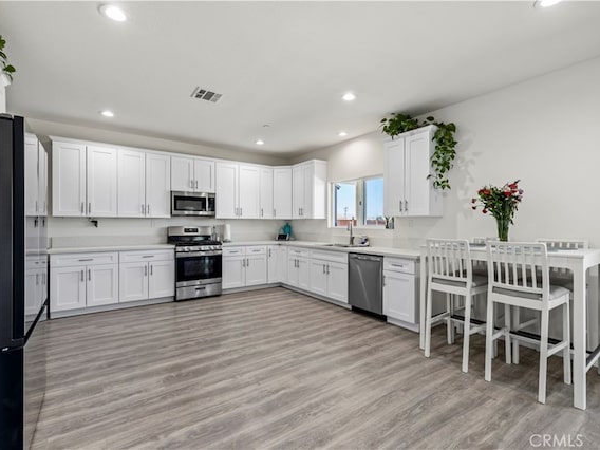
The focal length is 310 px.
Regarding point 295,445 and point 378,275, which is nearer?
point 295,445

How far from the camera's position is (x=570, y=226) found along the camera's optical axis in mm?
2853

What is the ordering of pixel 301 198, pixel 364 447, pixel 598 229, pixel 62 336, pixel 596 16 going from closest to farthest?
pixel 364 447 < pixel 596 16 < pixel 598 229 < pixel 62 336 < pixel 301 198

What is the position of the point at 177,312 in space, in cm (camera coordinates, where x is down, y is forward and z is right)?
(122, 434, -171)

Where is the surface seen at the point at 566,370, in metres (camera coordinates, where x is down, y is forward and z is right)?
(1.11, 2.38, 2.04)

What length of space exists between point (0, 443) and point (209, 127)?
4.10 m

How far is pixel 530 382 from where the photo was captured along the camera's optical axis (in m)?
2.41

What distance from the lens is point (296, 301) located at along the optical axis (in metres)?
4.91

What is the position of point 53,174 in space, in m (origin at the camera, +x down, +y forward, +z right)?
(-0.68, 4.17, -3.32)

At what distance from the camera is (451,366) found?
2717 mm

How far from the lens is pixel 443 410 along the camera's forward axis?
2.07 m

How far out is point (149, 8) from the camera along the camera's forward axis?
209 centimetres

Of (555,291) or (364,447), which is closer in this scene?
(364,447)

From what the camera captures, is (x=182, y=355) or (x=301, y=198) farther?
(x=301, y=198)

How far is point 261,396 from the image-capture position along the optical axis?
2236 mm

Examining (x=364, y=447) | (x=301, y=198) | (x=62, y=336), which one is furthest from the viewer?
(x=301, y=198)

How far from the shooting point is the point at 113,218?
4.88 m

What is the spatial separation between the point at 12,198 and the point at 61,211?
3.37 meters

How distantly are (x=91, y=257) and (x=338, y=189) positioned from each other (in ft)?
13.2

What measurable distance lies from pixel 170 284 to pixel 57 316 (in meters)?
1.43

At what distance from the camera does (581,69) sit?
9.21 ft

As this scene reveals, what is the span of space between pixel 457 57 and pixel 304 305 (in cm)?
357

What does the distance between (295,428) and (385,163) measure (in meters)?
3.36
